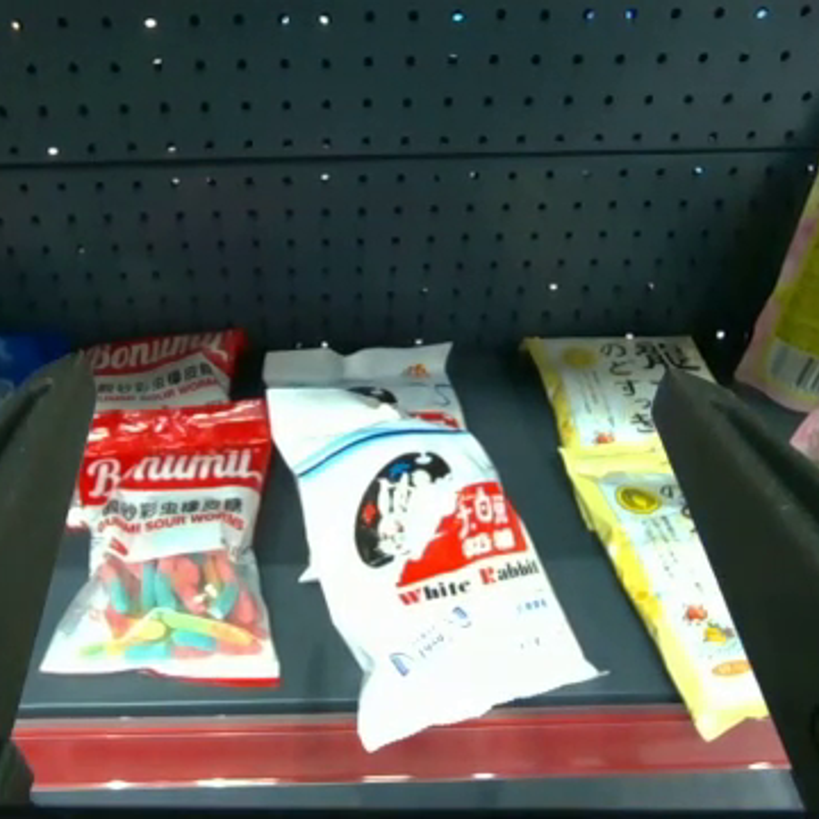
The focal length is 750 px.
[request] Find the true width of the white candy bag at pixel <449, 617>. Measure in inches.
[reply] 4.6 inches.
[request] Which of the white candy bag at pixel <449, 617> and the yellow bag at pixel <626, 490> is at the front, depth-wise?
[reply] The white candy bag.
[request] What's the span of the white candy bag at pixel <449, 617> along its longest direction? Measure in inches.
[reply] 7.1 inches.
